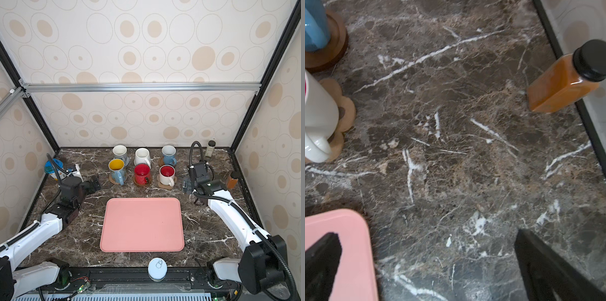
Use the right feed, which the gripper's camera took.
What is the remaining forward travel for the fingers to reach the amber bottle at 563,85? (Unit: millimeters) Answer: Approximately 162mm.
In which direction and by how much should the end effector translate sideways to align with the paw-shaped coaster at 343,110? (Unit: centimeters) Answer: Left by 12.2cm.
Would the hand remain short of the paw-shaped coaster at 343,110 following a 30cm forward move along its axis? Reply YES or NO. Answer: NO.
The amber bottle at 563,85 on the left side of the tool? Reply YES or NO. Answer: NO.
